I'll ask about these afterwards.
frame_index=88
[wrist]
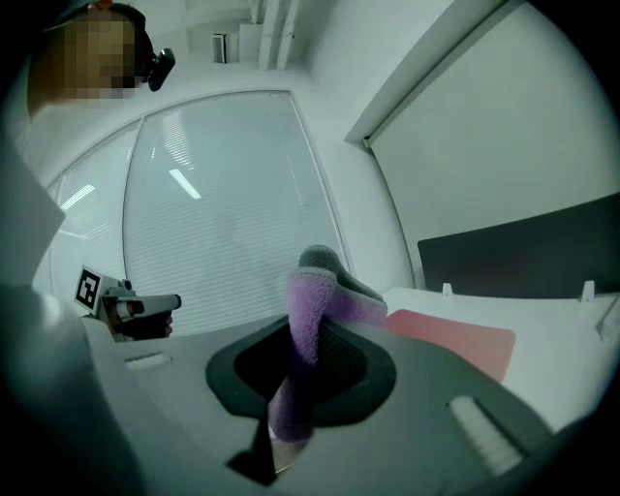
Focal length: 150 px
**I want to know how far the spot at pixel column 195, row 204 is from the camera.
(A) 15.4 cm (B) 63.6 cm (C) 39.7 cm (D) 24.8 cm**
(B)

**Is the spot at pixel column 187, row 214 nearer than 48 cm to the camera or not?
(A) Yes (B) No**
(B)

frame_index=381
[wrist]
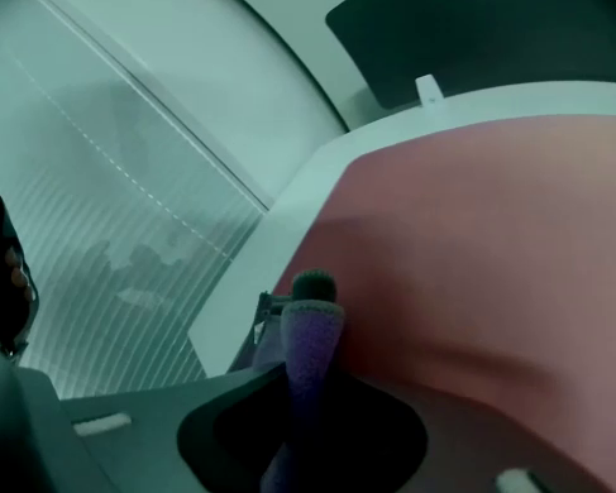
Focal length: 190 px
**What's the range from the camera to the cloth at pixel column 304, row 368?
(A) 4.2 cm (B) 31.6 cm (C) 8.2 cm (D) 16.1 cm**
(C)

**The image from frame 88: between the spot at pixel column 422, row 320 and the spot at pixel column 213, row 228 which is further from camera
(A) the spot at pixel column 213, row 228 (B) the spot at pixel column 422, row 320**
(A)

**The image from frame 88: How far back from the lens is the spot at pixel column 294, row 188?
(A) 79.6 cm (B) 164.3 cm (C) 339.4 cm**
(A)

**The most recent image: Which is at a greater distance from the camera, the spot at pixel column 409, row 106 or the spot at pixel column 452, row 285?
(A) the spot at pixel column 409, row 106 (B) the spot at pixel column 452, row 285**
(A)

